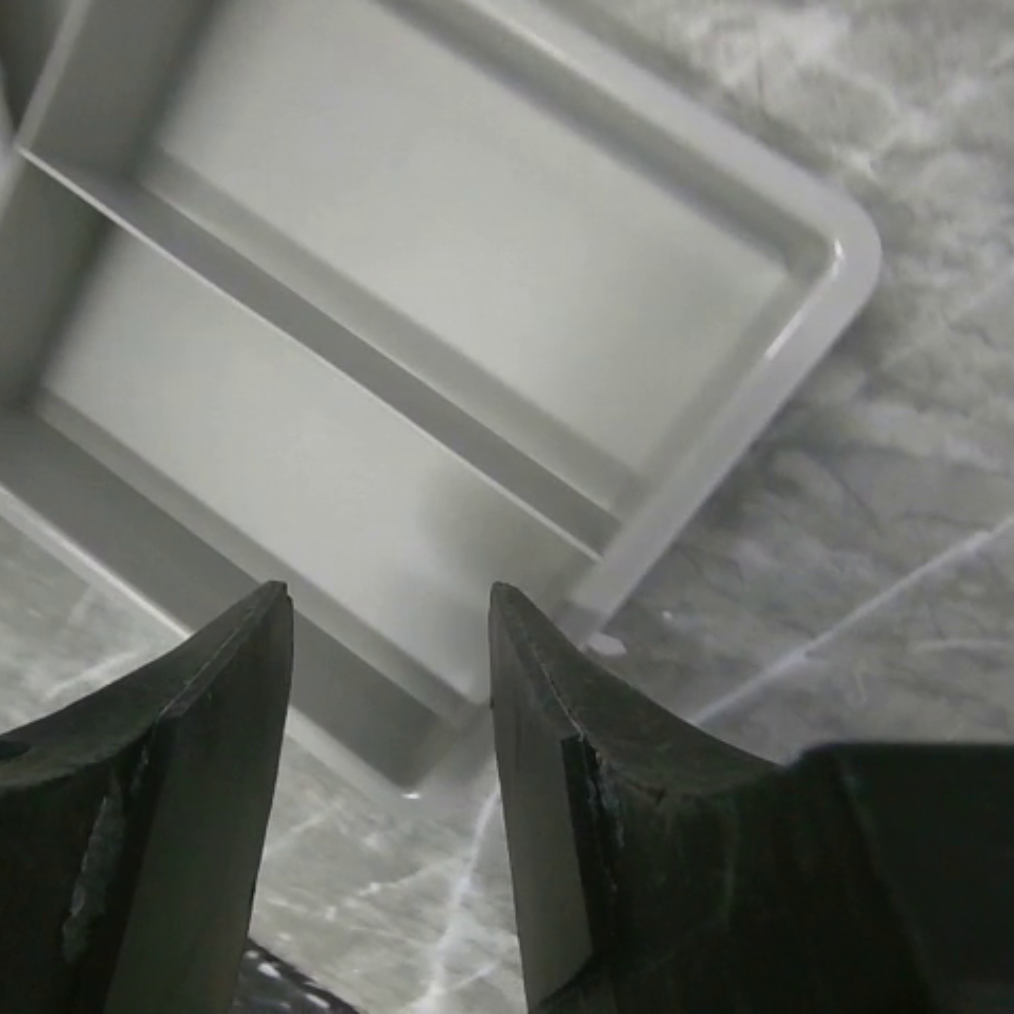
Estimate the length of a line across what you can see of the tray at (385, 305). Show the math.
Physical span ≈ 15.1 cm
Opposite edges: (50, 57), (664, 548)
Span in pixels = √((664 − 50)² + (548 − 57)²) = 786 px
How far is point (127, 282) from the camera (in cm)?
20.4
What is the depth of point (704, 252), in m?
0.169
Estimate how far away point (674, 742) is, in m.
0.079
